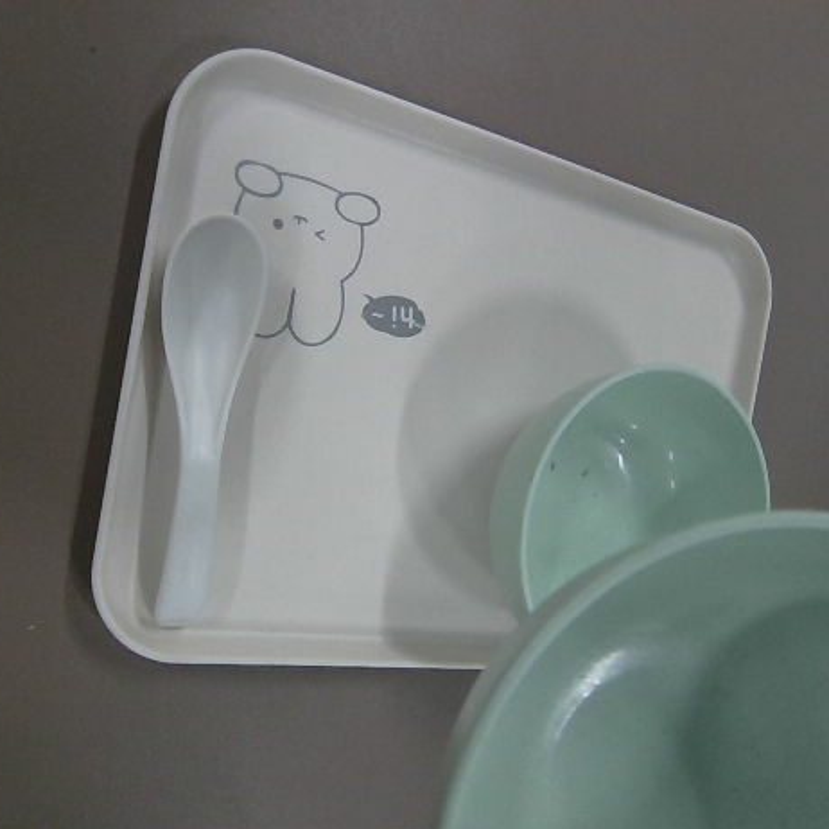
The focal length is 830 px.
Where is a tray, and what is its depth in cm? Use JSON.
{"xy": [465, 273], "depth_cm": 35.3}
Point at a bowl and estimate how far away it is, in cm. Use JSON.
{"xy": [645, 453], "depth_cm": 38.2}
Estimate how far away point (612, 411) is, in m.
0.37
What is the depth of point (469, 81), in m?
0.35
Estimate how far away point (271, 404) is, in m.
0.32
